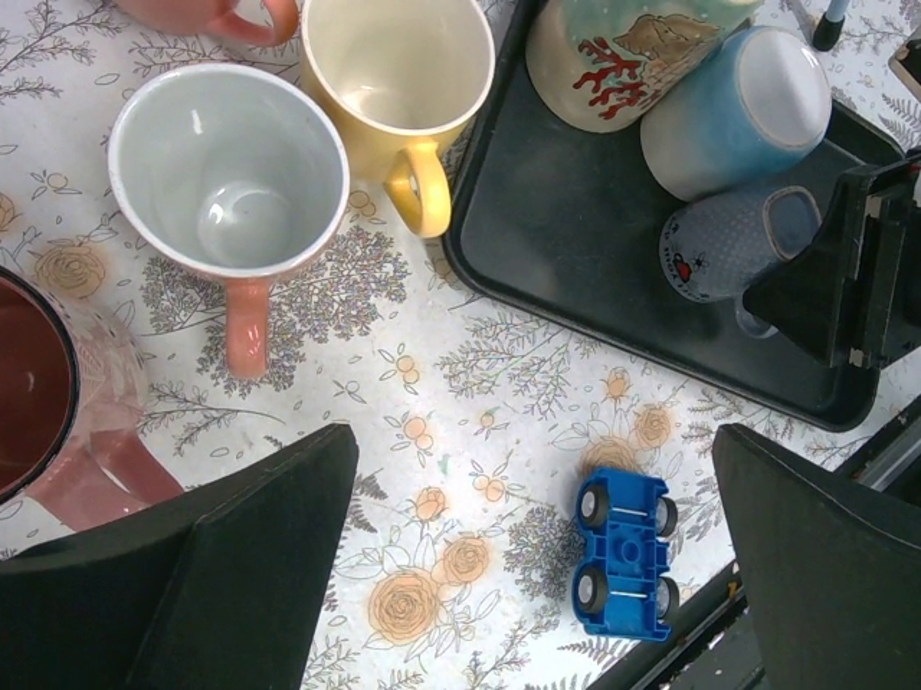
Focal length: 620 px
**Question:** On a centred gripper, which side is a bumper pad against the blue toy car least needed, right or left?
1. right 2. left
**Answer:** 2.

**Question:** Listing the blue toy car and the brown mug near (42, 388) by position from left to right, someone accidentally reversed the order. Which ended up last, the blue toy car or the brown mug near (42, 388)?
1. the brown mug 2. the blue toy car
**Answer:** 1.

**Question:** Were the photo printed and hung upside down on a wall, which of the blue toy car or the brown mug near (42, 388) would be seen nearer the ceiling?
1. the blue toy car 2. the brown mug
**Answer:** 1.

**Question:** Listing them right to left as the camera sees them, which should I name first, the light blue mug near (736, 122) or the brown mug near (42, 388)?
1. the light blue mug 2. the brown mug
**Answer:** 1.

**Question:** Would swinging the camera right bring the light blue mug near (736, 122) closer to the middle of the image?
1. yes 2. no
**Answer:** 1.

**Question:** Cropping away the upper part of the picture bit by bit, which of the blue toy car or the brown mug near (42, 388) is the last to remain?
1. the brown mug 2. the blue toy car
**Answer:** 2.

